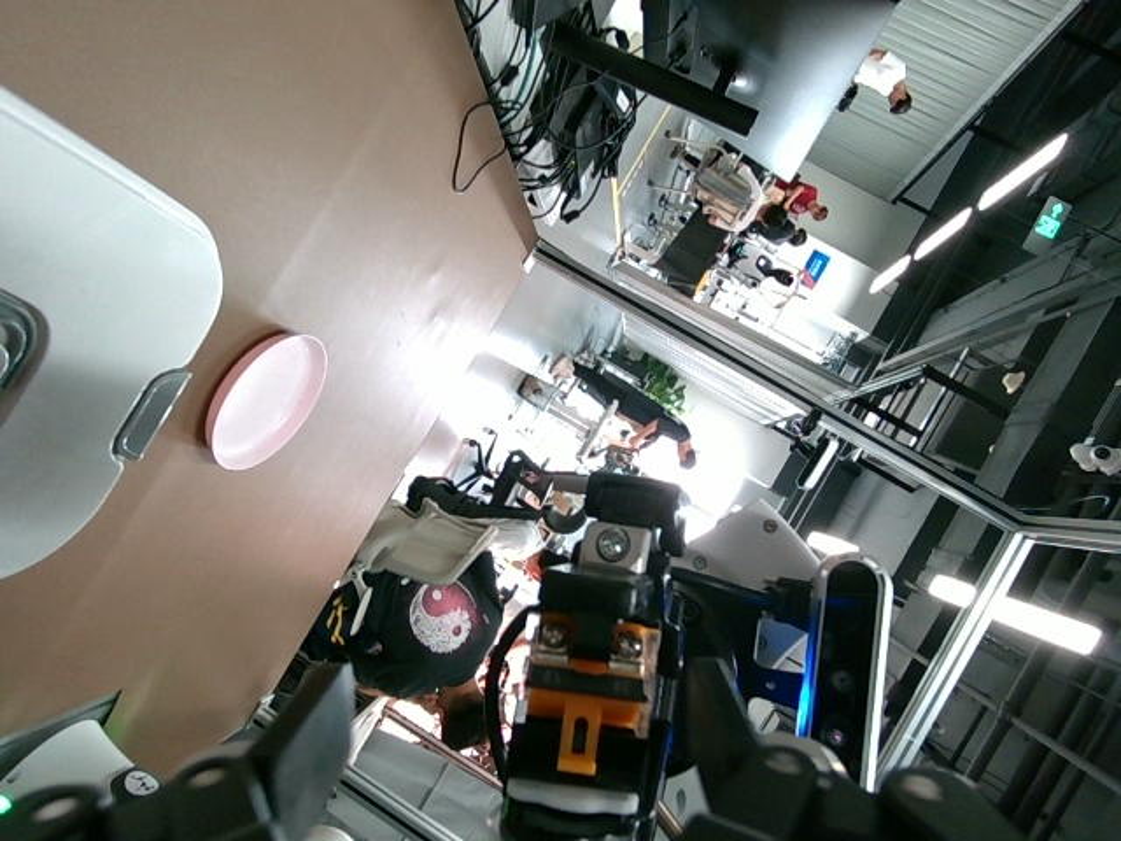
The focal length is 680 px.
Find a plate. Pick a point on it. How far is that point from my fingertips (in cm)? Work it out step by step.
Where the fingertips would meet: at (523, 684), depth ≈ 16.4 cm
Plate: at (263, 403), depth ≈ 85.2 cm
Ahead = object depth - fingertip depth = 85.2 - 16.4 = 68.8 cm
Right of the fingertips ≈ -37.1 cm
Down from the fingertips ≈ -9.2 cm
Distance = √(ahead² + right² + down²) = √(68.8² + (-37.1)² + (-9.2)²) = 78.7 cm
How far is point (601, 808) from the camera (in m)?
0.229
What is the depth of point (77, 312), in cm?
34.3
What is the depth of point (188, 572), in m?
0.909
